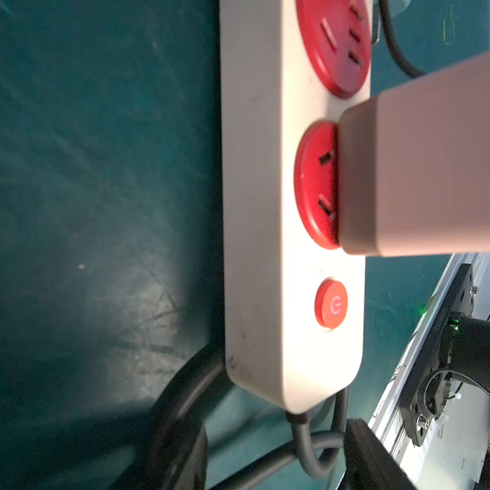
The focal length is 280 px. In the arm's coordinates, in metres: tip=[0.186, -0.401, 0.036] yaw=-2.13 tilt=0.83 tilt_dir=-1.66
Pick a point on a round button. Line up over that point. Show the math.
Round button: at (332, 292)
Going straight down, the gripper lands at: (236, 390)
Offset right in the image: about 0.010 m
Offset up in the image: about 0.042 m
Image right, in the arm's axes = (cos(yaw), sin(yaw)) = (cos(-2.13), sin(-2.13)) = (-0.531, -0.848)
Image up, in the arm's axes = (-sin(yaw), cos(yaw)) = (0.848, -0.531)
Move = offset right * image right + offset up * image up = 0.010 * (-0.531, -0.848) + 0.042 * (0.848, -0.531) = (0.030, -0.031) m
New position = tip + move = (0.186, -0.401) + (0.030, -0.031) = (0.216, -0.432) m
Distance to move = sqrt(0.030^2 + (-0.031)^2) = 0.043 m
Lined up before moving (within 0.02 m)? 0.043 >= 0.02, so no
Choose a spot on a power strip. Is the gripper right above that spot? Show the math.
Power strip: at (294, 359)
Going straight down, the gripper lands at: (236, 390)
Offset right in the image: about -0.002 m
Offset up in the image: about 0.024 m
Image right, in the arm's axes = (cos(yaw), sin(yaw)) = (cos(-2.13), sin(-2.13)) = (-0.531, -0.848)
Image up, in the arm's axes = (-sin(yaw), cos(yaw)) = (0.848, -0.531)
Move = offset right * image right + offset up * image up = -0.002 * (-0.531, -0.848) + 0.024 * (0.848, -0.531) = (0.021, -0.011) m
New position = tip + move = (0.186, -0.401) + (0.021, -0.011) = (0.207, -0.412) m
Distance to move = sqrt(0.021^2 + (-0.011)^2) = 0.024 m
Lined up (within 0.02 m)? 0.024 >= 0.02, so no
